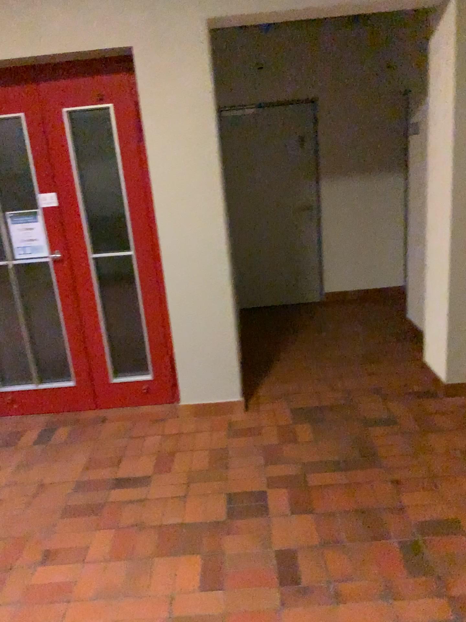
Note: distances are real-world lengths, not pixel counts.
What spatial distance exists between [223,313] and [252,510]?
1.18 m

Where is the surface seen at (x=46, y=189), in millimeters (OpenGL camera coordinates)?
(-1146, 706, -3180)

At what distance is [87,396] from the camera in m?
3.55

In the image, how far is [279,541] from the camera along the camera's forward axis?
221 centimetres

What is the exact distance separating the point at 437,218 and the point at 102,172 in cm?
205

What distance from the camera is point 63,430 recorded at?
3.32m

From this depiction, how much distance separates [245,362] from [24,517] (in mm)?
2028

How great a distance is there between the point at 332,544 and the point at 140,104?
2.38m

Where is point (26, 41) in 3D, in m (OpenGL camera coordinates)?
(-1.09, 1.40, -2.75)

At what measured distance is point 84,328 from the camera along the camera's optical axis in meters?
3.41

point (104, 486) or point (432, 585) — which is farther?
point (104, 486)

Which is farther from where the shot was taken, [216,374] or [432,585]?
[216,374]

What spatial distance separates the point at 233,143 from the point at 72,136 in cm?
212

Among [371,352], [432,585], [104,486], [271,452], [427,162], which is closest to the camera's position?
[432,585]

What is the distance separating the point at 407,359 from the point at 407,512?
1.74 meters

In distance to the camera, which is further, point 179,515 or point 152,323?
point 152,323

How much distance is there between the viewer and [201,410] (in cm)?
344

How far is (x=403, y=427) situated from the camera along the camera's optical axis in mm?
2977

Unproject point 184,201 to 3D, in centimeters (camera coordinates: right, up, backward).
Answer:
(-27, 59, -298)

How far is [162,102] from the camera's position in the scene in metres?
2.82

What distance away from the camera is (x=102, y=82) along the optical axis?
298cm

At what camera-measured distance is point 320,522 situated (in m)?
2.30

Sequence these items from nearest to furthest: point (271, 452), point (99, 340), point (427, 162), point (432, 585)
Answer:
point (432, 585) → point (271, 452) → point (427, 162) → point (99, 340)
